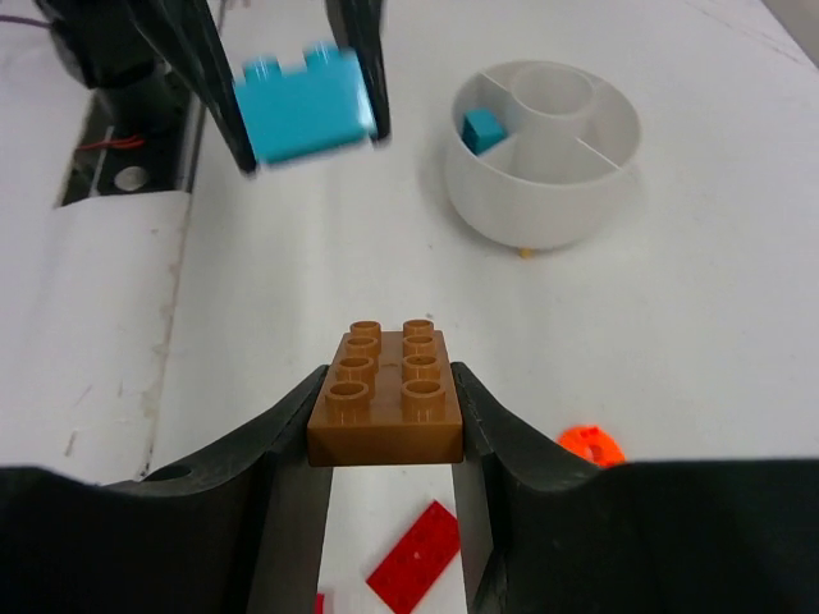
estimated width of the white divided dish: 5 inches
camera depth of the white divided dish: 14 inches
